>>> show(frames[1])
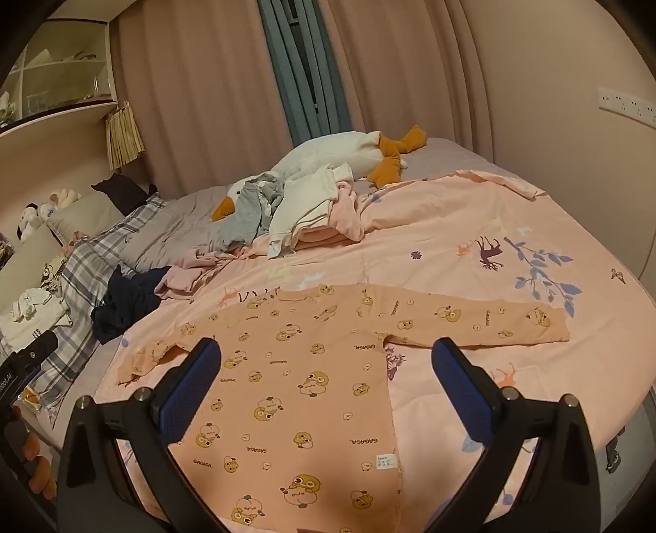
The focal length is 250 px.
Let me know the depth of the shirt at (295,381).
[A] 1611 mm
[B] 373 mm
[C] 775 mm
B
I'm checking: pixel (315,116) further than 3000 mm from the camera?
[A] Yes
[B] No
B
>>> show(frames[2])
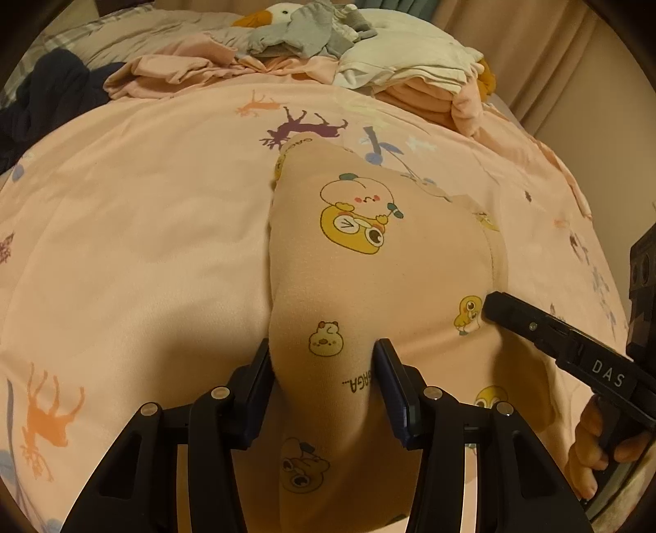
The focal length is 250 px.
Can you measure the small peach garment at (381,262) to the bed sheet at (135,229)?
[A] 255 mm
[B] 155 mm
B
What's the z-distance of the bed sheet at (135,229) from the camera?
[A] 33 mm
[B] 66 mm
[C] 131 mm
C
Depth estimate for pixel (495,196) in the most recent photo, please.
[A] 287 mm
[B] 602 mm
A
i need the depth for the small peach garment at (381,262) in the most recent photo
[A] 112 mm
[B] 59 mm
A
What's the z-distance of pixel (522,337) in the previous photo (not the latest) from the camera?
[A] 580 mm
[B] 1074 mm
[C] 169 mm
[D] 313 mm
D
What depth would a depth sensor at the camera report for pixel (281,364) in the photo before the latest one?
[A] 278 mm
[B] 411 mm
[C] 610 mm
B
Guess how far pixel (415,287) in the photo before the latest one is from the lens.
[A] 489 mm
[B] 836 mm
A
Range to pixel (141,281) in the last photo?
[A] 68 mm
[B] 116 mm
B
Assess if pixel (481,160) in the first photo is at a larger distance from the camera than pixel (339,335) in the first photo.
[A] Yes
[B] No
A
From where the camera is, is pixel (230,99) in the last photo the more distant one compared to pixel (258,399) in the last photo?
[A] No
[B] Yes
B
